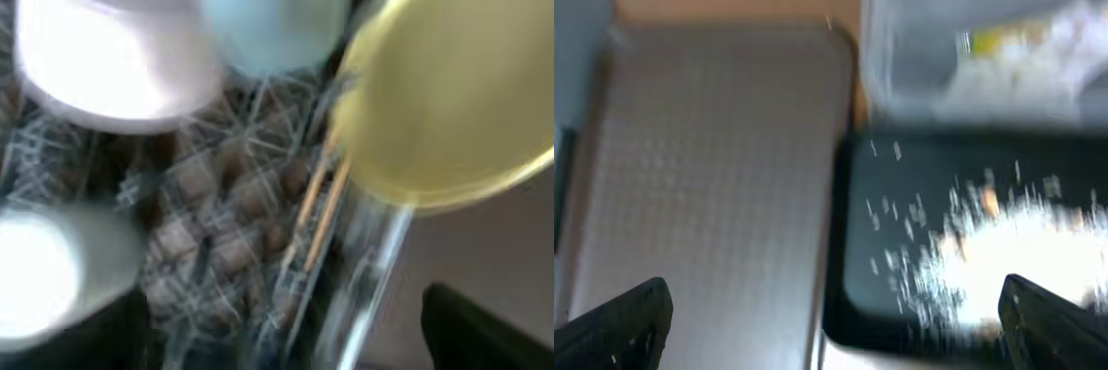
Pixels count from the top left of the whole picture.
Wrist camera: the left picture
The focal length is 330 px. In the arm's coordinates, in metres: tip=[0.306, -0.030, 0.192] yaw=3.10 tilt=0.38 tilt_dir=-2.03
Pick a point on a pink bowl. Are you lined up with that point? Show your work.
Pink bowl: at (114, 61)
Spot straight below the gripper: (243, 199)
Error right in the picture ≈ -0.068 m
Error up in the picture ≈ 0.084 m
Picture right, in the arm's axes = (cos(yaw), sin(yaw)) = (cos(3.10), sin(3.10)) = (-0.999, 0.042)
Picture up, in the arm's axes = (-sin(yaw), cos(yaw)) = (-0.042, -0.999)
Move = error right * picture right + error up * picture up = -0.068 * (-0.999, 0.042) + 0.084 * (-0.042, -0.999) = (0.064, -0.087) m
Goal = tip + move = (0.306, -0.030) + (0.064, -0.087) = (0.370, -0.117) m
Distance to move = sqrt(0.064^2 + (-0.087)^2) = 0.108 m
Lined up (within 0.02 m)? 0.108 >= 0.02, so no
